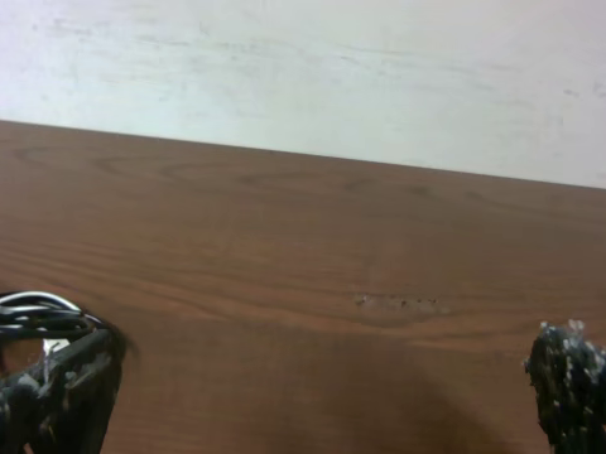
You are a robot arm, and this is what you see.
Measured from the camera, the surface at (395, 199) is 0.51 meters away.
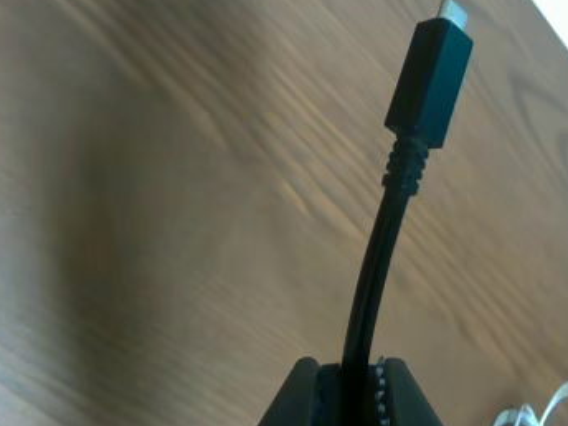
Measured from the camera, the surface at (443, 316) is 0.44 meters away.
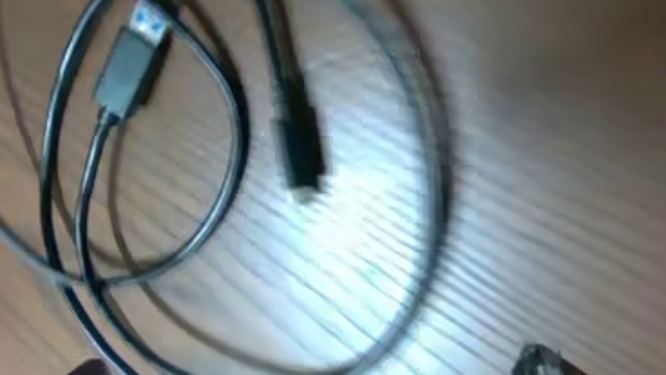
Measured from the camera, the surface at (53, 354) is 0.26 meters away.
